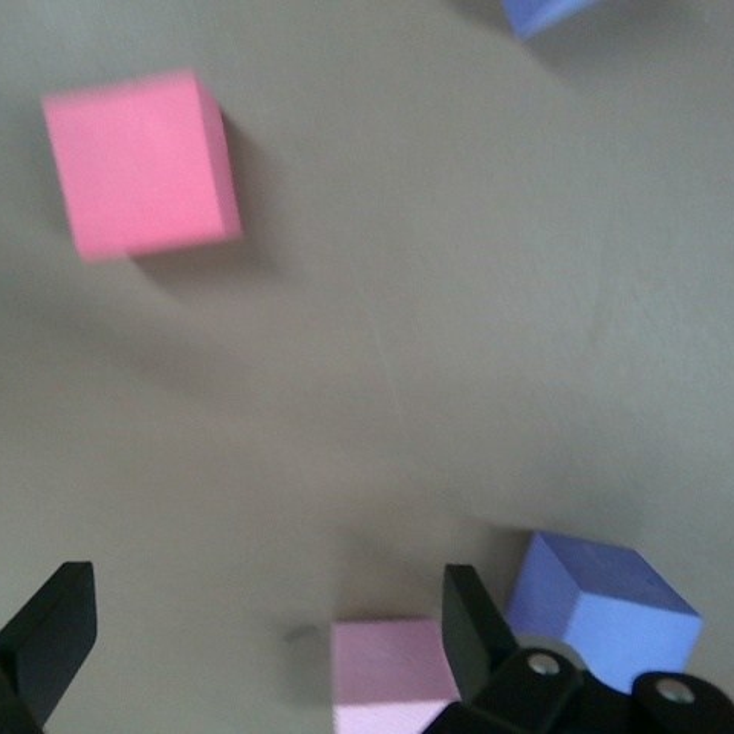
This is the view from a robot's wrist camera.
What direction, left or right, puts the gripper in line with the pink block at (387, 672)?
right
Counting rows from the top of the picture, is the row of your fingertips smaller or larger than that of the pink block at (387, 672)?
Smaller.
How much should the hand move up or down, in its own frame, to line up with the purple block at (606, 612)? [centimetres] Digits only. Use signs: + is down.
6.0
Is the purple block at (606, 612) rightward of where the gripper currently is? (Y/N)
Y.
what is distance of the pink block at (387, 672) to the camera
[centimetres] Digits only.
30.9
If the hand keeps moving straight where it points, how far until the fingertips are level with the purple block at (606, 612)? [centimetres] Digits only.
10.7
